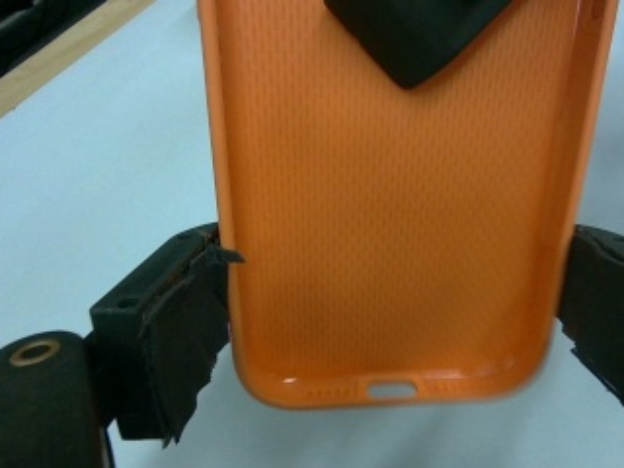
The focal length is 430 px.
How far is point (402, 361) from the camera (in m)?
0.101
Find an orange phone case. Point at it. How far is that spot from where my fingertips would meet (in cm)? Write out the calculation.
Where the fingertips would meet: pixel (392, 262), depth ≈ 11.4 cm
Orange phone case: pixel (398, 192), depth ≈ 9.2 cm
Forward = object depth - fingertip depth = 9.2 - 11.4 = -2.2 cm
Right of the fingertips ≈ -0.1 cm
Down from the fingertips ≈ -1.7 cm
Straight-line distance = sqrt(forward^2 + right^2 + down^2) = sqrt((-2.2)^2 + (-0.1)^2 + (-1.7)^2) = 2.8 cm
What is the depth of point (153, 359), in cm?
6.2
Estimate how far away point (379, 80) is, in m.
0.084
